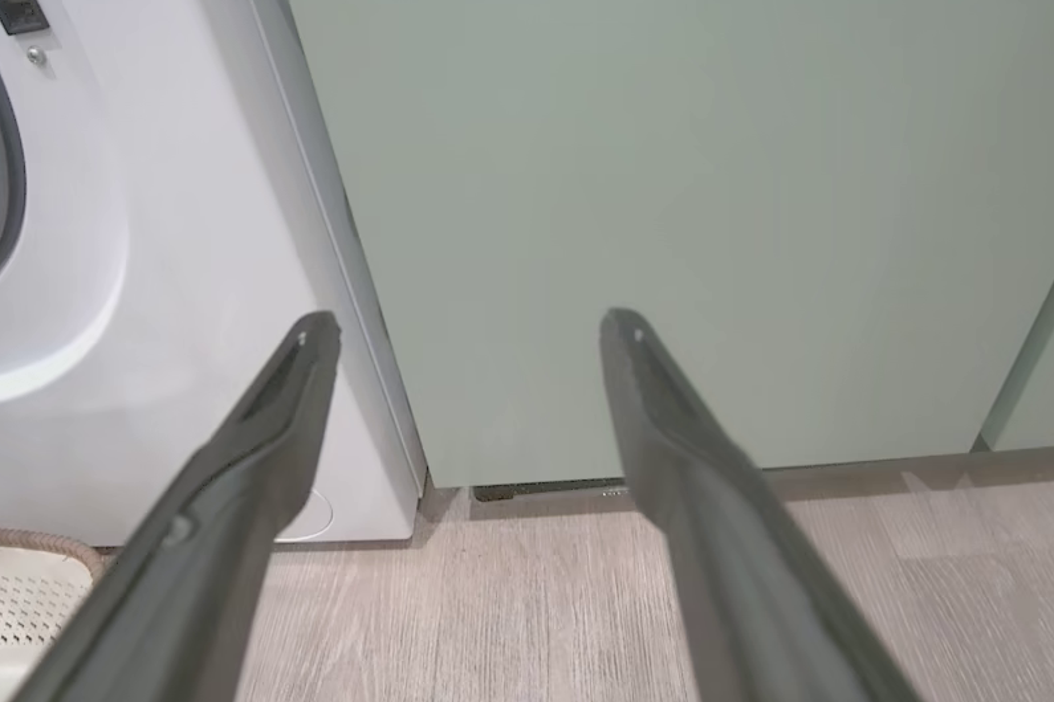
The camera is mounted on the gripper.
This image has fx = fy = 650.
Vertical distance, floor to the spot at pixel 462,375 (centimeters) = 22.8
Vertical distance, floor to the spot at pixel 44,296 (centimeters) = 32.7
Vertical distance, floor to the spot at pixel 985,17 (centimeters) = 43.7
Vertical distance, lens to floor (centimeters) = 55.2
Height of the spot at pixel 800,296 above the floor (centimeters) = 27.3
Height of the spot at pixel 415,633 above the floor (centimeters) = 0.0
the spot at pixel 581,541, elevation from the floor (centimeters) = 0.0
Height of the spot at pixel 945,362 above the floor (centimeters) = 19.9
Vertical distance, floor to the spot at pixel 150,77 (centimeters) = 46.6
